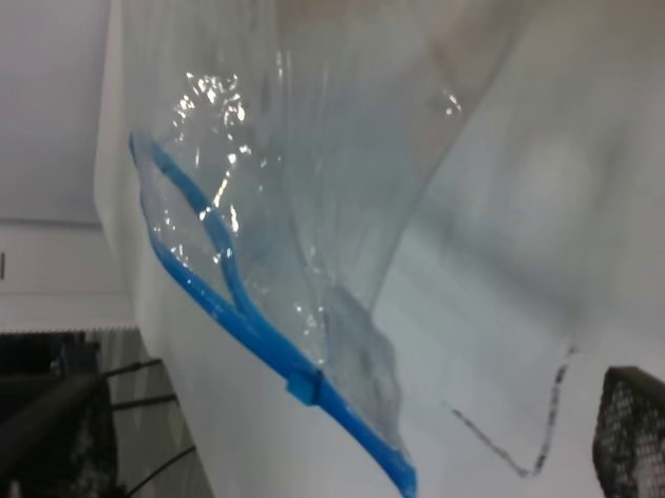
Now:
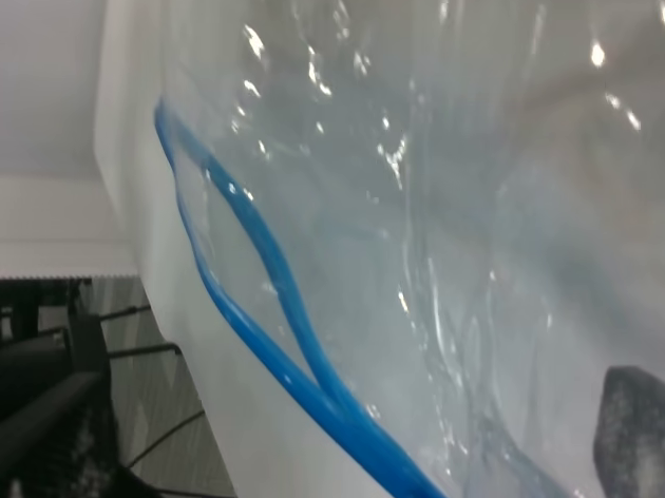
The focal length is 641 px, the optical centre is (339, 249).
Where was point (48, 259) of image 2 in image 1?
[54, 312]
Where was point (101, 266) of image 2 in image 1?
[106, 318]
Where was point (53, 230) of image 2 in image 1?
[59, 283]
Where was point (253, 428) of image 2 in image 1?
[221, 417]
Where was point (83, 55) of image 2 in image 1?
[85, 110]
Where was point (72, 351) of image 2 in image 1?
[67, 376]
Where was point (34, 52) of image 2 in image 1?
[39, 108]
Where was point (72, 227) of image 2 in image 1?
[77, 279]
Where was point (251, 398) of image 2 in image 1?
[220, 389]
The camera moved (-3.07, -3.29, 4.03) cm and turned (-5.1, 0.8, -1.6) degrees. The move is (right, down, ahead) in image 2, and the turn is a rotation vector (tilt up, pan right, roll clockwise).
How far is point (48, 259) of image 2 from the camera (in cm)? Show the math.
In image 1: (54, 312)
Lens distortion: small
With the camera's turn undone = (54, 312) rotated by (5.1, -0.8, 1.6) degrees = (44, 247)
Shift in y = 247 − 259 = -12 px
Pixels from centre = 247 − 249 = -2 px
Depth = (focal length × move down − pixels from centre × move ahead) / shift = (641 × (-3.29) − (-2) × 4.03) / (-12) = (-2108.89 − (-8.06)) / (-12) = -2100.83 / (-12) = 175.1 cm
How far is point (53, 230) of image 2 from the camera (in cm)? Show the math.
In image 1: (59, 283)
Lens distortion: small
With the camera's turn undone = (59, 283) rotated by (5.1, -0.8, 1.6) degrees = (48, 218)
Shift in y = 218 − 230 = -12 px
Pixels from centre = 218 − 249 = -31 px
Depth = (focal length × move down − pixels from centre × move ahead) / shift = (641 × (-3.29) − (-31) × 4.03) / (-12) = (-2108.89 − (-124.93)) / (-12) = -1983.96 / (-12) = 165.3 cm
